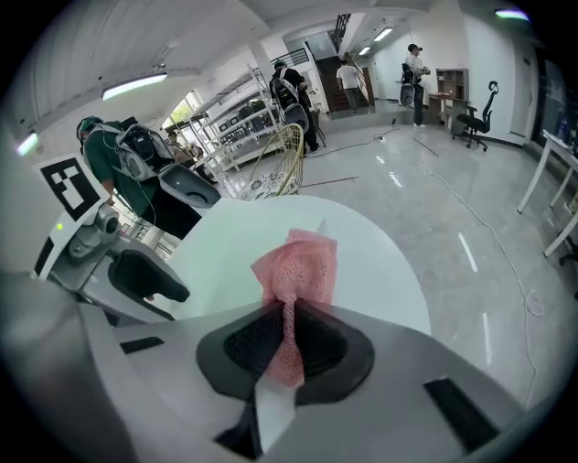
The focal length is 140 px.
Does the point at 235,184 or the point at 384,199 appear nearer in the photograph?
the point at 384,199

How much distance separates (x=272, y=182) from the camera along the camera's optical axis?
2.744ft

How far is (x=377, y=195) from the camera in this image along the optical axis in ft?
3.53

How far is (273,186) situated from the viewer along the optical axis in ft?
2.65

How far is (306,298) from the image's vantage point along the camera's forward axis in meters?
0.10

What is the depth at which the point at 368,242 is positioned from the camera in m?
0.16

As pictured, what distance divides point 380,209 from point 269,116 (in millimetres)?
2885

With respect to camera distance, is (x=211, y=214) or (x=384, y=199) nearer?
(x=211, y=214)

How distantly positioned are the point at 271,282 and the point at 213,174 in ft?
11.19

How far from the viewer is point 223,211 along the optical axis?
0.25 meters

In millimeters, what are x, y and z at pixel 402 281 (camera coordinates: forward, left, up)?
(117, -121, -53)

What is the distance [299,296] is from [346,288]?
0.07m

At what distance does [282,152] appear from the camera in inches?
113.18

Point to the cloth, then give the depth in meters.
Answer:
(294,266), 0.111 meters

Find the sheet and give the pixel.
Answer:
(233,253)

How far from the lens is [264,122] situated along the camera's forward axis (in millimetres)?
2566

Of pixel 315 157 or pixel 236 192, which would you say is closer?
pixel 315 157

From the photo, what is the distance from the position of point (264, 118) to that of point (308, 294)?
3.52m

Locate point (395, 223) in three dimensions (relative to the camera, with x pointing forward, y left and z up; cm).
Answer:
(84.4, -76.1, 5.5)
